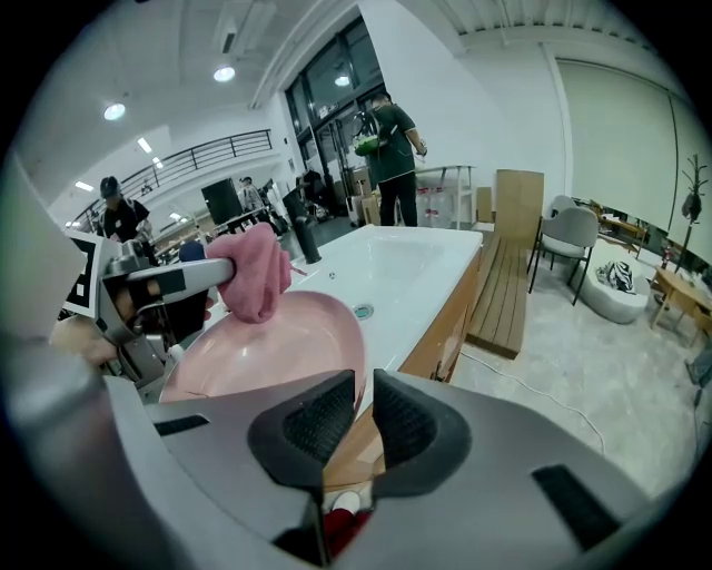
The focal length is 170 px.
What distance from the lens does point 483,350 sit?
0.873 meters

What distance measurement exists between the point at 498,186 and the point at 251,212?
313.8cm

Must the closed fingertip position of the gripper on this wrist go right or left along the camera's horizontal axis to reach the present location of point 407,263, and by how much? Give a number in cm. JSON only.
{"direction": "right", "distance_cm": 13.2}

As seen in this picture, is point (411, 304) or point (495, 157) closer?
point (411, 304)

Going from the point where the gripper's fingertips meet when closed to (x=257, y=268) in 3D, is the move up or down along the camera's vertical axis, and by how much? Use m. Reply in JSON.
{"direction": "up", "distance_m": 0.075}

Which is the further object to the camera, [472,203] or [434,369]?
[472,203]

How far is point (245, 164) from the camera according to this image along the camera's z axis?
12.602 ft

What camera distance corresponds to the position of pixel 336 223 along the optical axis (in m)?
3.736

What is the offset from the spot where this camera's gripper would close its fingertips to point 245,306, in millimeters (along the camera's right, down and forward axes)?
(-119, -34, 58)

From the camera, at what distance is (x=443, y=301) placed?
22.7 cm

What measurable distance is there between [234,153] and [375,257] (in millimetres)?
6331

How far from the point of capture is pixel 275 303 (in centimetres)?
18.1

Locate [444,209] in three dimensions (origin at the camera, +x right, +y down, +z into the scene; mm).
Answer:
(1042, -987, 1857)

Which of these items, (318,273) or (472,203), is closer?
(318,273)

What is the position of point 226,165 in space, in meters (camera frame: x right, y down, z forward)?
(-3.968, -3.679, 3.538)

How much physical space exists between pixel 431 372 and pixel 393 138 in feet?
5.862

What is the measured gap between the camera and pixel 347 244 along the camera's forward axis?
505mm

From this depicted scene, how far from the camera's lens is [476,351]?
0.884 metres

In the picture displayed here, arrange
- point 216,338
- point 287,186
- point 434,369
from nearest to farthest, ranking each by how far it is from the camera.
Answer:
1. point 216,338
2. point 434,369
3. point 287,186

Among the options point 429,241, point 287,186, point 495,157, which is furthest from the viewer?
point 287,186

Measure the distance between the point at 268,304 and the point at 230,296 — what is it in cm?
4.3

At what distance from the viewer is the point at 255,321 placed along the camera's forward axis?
0.173m

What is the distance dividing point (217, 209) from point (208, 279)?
226.7 cm

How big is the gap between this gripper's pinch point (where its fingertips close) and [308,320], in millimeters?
91

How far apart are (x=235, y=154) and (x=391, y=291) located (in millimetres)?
6436

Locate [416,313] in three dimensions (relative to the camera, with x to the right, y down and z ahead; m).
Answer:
(0.074, 0.032, 0.216)

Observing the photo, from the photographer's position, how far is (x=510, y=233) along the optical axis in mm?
1772
